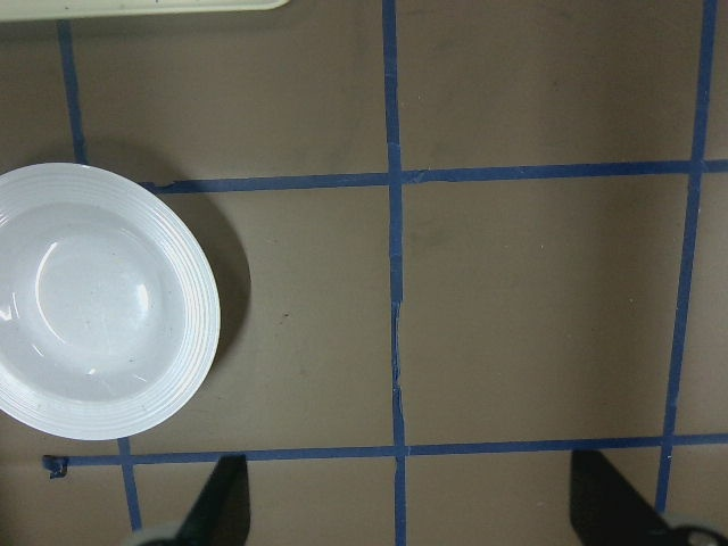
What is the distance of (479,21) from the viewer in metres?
0.390

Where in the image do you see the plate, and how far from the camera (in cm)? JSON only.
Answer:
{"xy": [96, 302], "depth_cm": 43.2}

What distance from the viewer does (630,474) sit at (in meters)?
0.475

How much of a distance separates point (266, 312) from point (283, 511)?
192 mm

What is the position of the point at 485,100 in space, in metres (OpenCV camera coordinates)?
(0.087, -0.129, 0.402)

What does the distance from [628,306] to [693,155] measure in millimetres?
130

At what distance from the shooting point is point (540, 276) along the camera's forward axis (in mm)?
434

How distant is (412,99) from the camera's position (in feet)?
1.320

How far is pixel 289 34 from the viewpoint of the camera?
0.391 meters

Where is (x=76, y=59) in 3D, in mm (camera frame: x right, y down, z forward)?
(-222, -158, 395)

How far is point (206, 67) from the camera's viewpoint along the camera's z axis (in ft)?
1.300

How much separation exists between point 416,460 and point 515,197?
0.246 metres

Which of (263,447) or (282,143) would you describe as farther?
(263,447)

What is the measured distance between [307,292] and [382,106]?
161mm

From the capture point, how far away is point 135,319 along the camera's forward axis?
43.6 centimetres

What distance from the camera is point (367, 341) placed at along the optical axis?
0.446 metres

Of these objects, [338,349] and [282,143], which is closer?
[282,143]
